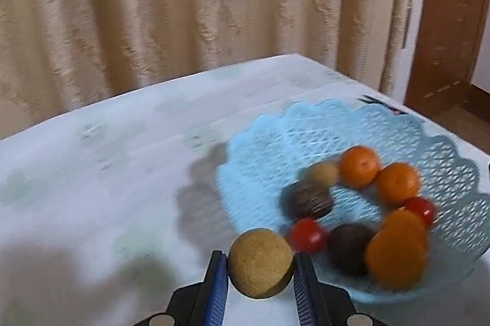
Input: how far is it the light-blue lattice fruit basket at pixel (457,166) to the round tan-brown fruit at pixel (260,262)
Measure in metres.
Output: 0.230 metres
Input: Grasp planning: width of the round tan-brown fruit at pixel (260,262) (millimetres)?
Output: 23 millimetres
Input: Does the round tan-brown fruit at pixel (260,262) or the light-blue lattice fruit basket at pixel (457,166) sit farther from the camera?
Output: The light-blue lattice fruit basket
